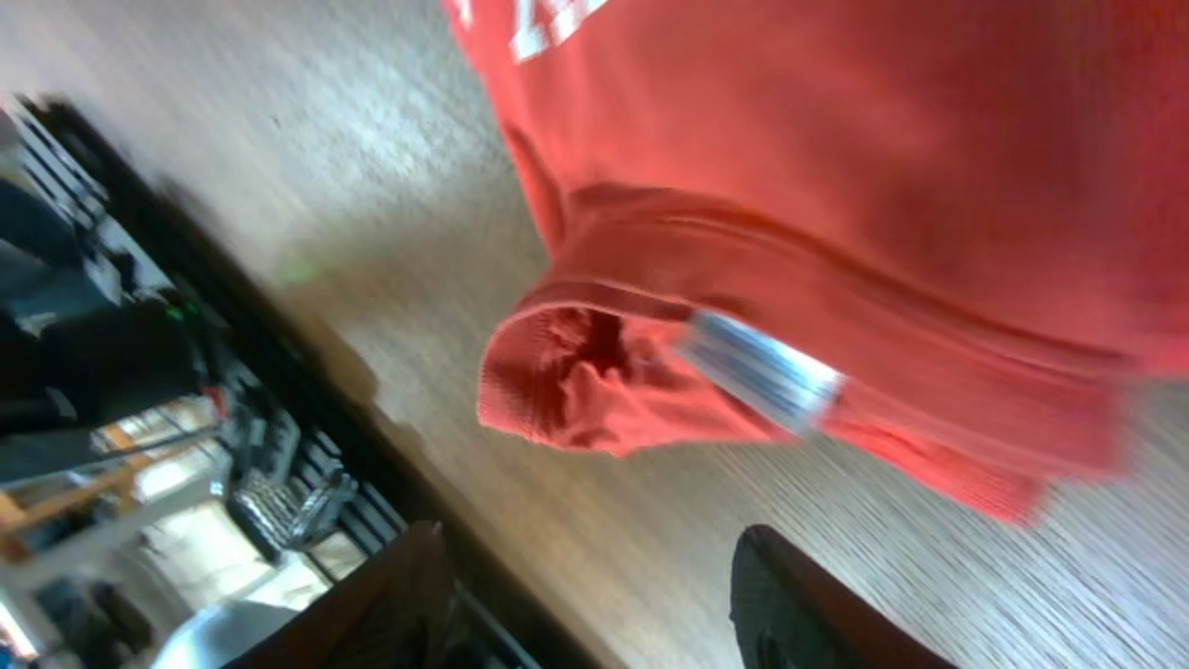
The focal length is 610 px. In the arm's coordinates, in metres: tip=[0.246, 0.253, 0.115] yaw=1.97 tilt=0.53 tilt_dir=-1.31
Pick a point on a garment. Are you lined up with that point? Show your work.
Garment: pixel (868, 175)
Spot straight below the gripper: (727, 389)
Error right in the image ≈ 0.023 m
Error up in the image ≈ 0.053 m
Image right, in the arm's axes = (cos(yaw), sin(yaw)) = (cos(1.97), sin(1.97)) = (-0.389, 0.921)
Image up, in the arm's axes = (-sin(yaw), cos(yaw)) = (-0.921, -0.389)
Move = error right · image right + error up · image up = 0.023 · (-0.389, 0.921) + 0.053 · (-0.921, -0.389) = (-0.058, 0.001) m
Goal = tip + move = (0.246, 0.253) + (-0.058, 0.001) = (0.188, 0.254) m
Distance to move = √((-0.058)² + 0.001²) = 0.058 m
Lined up (within 0.02 m)? 0.058 ≥ 0.02, so no
